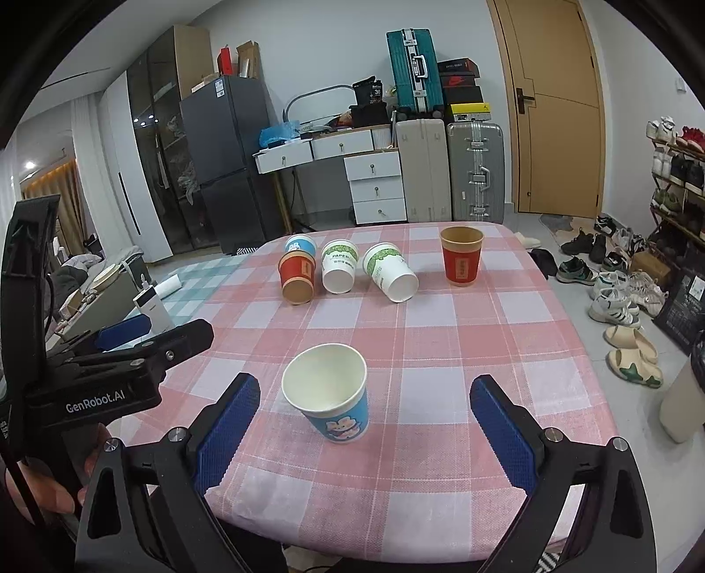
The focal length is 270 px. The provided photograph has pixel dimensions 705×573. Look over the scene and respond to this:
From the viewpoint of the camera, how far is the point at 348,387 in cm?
24.5

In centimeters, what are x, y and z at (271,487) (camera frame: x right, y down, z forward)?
(-9.0, 18.2, 20.7)

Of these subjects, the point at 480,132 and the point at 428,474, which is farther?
the point at 480,132

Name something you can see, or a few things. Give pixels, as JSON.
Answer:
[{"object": "blue paper cup", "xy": [338, 396]}]

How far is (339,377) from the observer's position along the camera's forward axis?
0.801 feet

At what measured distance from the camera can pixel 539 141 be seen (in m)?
1.681

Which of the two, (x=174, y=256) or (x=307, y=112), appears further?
(x=174, y=256)

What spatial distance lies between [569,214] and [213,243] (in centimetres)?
354.9

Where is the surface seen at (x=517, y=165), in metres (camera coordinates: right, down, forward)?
(1.362, -1.204, 1.858)

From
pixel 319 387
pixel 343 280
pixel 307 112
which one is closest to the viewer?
pixel 319 387

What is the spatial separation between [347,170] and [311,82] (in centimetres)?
100.5

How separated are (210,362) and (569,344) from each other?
0.529 meters

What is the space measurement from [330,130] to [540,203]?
1.959 m

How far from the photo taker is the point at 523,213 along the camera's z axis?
81.50 inches

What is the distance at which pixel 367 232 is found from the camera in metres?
0.702

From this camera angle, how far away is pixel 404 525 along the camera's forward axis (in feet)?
0.541

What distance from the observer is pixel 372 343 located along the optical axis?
35.7 cm

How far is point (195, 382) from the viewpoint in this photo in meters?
0.345
